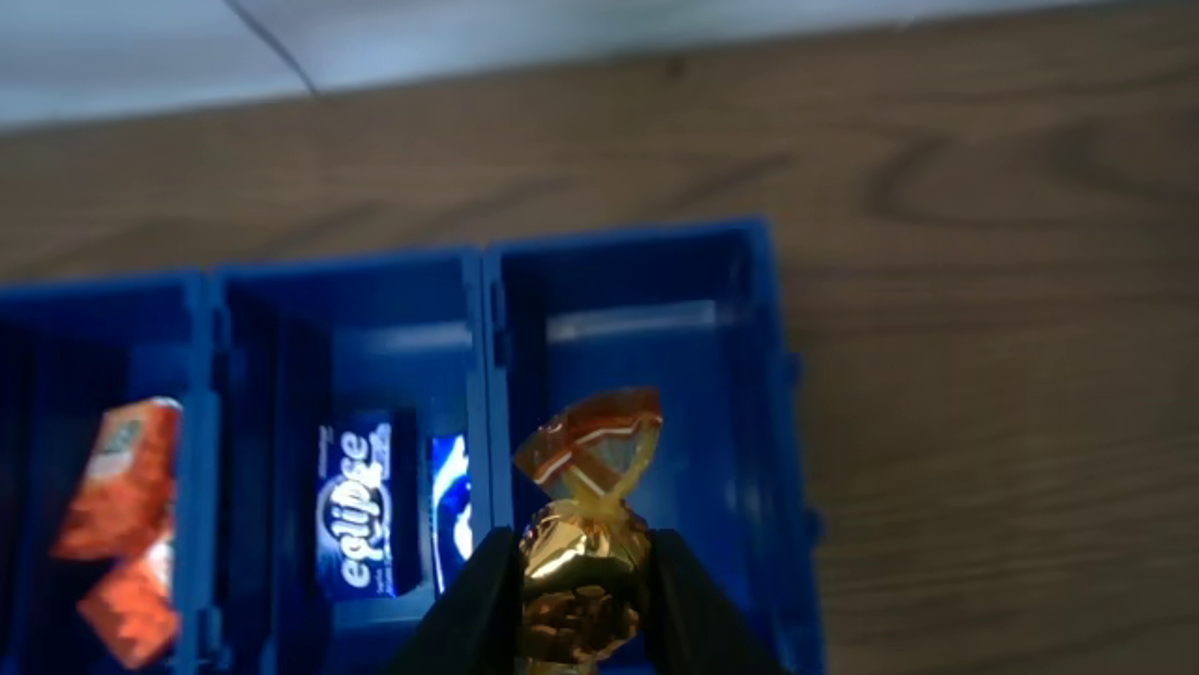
**If the camera pans left, does the blue mint pack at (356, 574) leave the frame later or earlier than whatever is at the centre right now?**
later

**If I want a cropped picture showing the gold-wrapped candy at (585, 458) without the blue mint pack, should I cut from the left or right side?**
left

**Reading the picture as a north-up map, is the gold-wrapped candy at (585, 458) further north than the blue mint pack?**
yes

